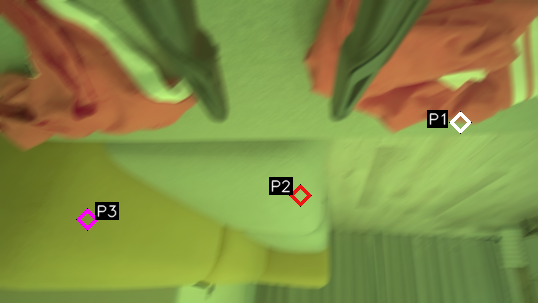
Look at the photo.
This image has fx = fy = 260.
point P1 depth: 0.330 m
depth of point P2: 0.798 m
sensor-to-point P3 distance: 0.740 m
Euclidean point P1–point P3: 0.885 m
